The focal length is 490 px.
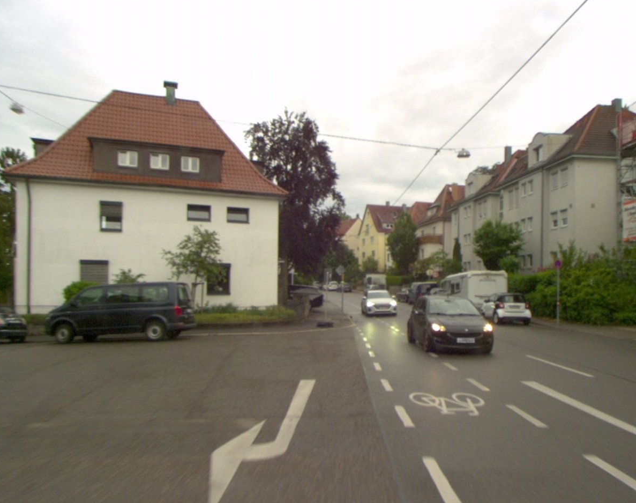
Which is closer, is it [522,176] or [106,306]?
[106,306]

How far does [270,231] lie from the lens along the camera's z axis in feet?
85.5

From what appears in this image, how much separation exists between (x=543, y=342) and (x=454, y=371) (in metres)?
7.16

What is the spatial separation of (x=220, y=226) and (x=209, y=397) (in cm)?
1825

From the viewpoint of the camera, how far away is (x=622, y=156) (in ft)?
90.5

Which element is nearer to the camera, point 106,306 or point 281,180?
point 106,306

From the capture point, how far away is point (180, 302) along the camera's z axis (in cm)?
1637

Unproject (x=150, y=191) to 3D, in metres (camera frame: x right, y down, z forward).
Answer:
(-7.95, -2.81, 24.13)

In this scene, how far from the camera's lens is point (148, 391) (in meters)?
8.15

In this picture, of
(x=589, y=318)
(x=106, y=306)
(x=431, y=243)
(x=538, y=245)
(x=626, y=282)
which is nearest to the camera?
(x=106, y=306)

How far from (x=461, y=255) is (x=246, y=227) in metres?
28.2

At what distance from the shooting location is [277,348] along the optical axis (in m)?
13.9

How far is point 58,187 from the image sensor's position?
77.4ft

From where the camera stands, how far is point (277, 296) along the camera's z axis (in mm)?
25971

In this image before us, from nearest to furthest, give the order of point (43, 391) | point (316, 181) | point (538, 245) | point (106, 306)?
point (43, 391)
point (106, 306)
point (316, 181)
point (538, 245)

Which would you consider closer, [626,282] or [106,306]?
[106,306]

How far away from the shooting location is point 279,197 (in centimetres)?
2572

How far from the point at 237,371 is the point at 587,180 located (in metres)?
30.2

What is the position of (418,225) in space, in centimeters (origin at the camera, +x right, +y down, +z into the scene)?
(1381, -338, 6613)

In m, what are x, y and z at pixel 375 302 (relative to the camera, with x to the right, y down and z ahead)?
(3.77, 3.28, 30.88)

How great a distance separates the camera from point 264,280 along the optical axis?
25782 mm

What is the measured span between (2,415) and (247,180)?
2040cm

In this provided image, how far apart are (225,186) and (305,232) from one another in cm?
1026
